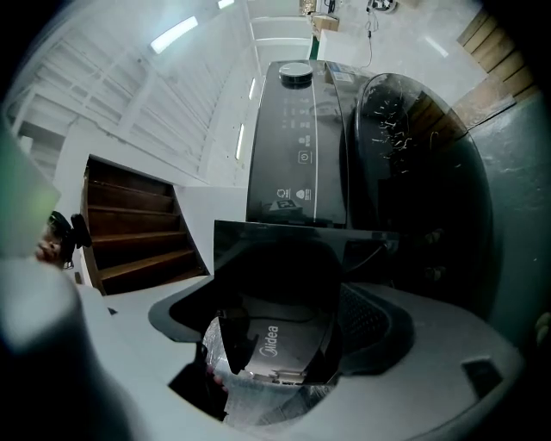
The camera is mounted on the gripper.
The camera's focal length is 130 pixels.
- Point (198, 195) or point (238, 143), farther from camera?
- Point (238, 143).
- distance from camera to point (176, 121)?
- 4.8 ft.
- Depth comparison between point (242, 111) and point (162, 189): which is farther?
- Point (242, 111).
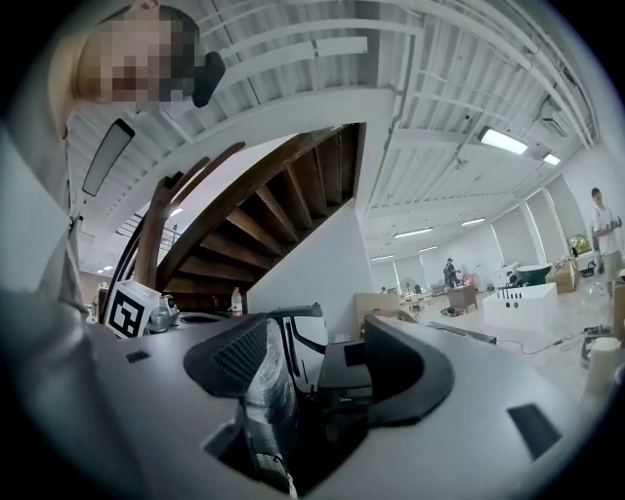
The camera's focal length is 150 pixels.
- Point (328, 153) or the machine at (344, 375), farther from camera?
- Point (328, 153).
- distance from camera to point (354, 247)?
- 6.6 ft.
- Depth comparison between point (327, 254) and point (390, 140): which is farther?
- Point (327, 254).
